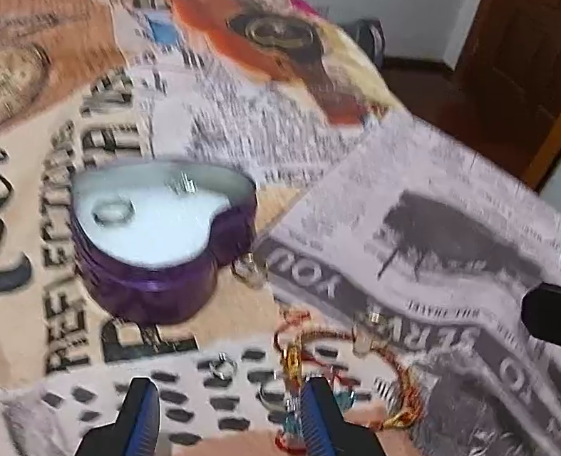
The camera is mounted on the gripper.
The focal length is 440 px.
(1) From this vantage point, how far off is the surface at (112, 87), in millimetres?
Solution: 362 millimetres
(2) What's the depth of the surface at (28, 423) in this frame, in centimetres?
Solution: 13.6 centimetres
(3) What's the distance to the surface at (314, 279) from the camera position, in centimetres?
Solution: 23.0 centimetres
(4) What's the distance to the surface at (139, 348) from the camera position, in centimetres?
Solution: 17.6 centimetres
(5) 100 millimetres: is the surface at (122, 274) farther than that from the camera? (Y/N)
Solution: Y
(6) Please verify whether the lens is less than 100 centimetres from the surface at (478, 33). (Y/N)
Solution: N
